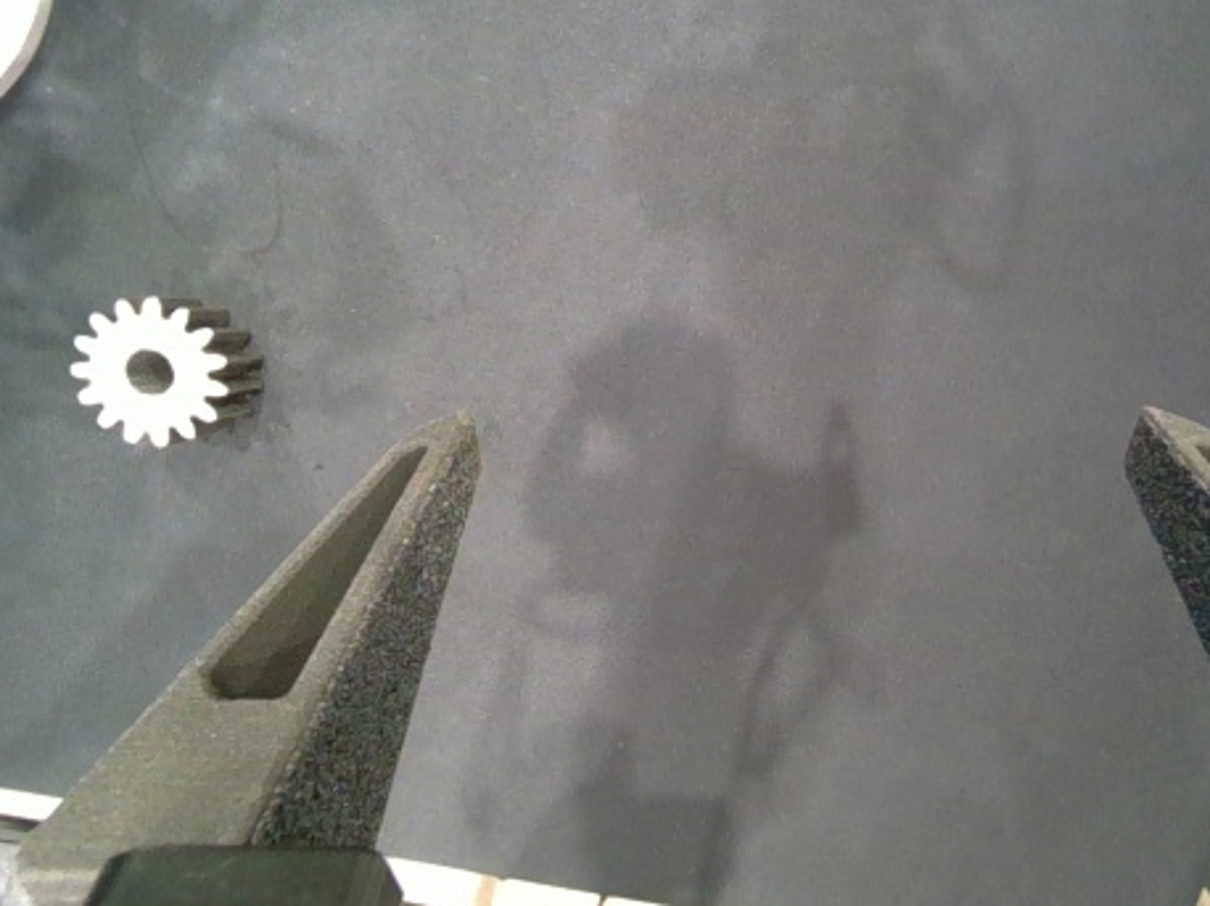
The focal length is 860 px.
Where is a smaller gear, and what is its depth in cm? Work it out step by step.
Position in the image: (170, 373)
Edge pixels: (159, 447), (173, 303)
Size in pixels = √((173 − 159)² + (447 − 303)²) = 145 px
Real size ≈ 5.0 cm
Distance from the camera = focal length × real size / size in pixels = 860 × 5.0 / 145 = 29.7 cm
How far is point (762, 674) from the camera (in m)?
0.36
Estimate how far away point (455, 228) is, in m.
0.32
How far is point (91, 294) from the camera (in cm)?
31.1
